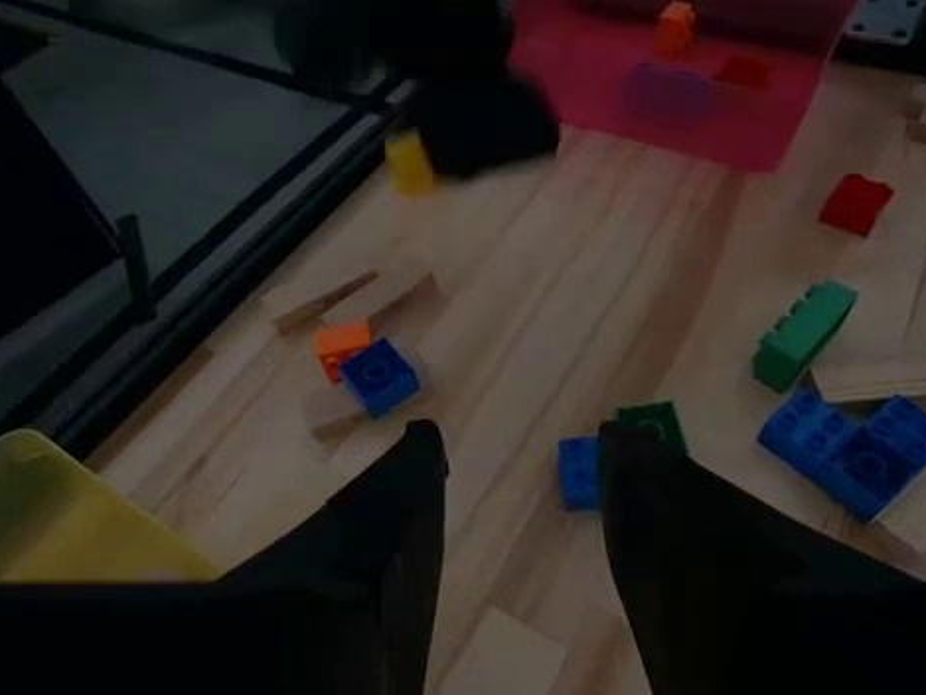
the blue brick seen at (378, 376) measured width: 33 mm
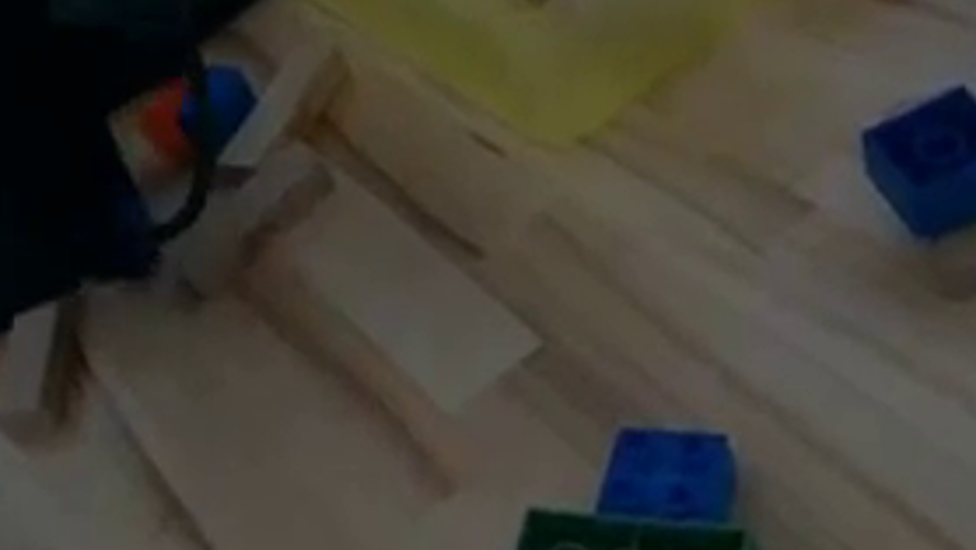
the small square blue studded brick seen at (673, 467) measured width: 37 mm
